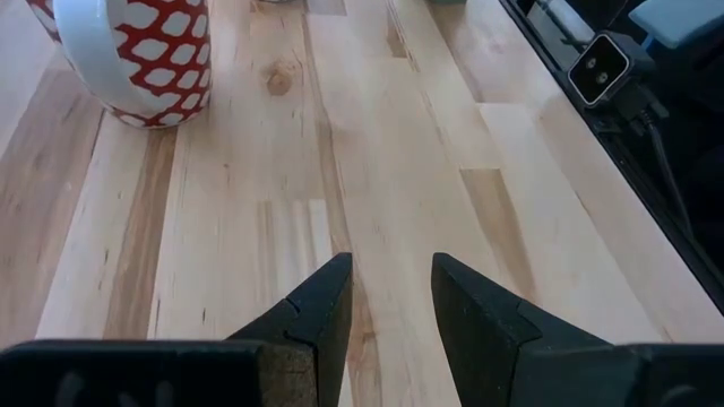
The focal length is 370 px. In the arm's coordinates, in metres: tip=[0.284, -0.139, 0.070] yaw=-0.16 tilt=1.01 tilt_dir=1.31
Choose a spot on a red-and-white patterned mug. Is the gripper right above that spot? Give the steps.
Red-and-white patterned mug: pixel (134, 41)
Where the gripper would land: (360, 349)
Offset right in the image ≈ -0.119 m
Offset up in the image ≈ 0.114 m
Image right, in the arm's axes = (cos(yaw), sin(yaw)) = (cos(-0.16), sin(-0.16)) = (0.987, -0.159)
Image up, in the arm's axes = (-sin(yaw), cos(yaw)) = (0.159, 0.987)
Move = offset right × image right + offset up × image up = -0.119 × (0.987, -0.159) + 0.114 × (0.159, 0.987) = (-0.099, 0.131) m
Target = tip + move = (0.284, -0.139) + (-0.099, 0.131) = (0.185, -0.008) m
Length of the move = √((-0.099)² + 0.131²) = 0.164 m
Lined up (within 0.02 m)? 0.164 ≥ 0.02, so no
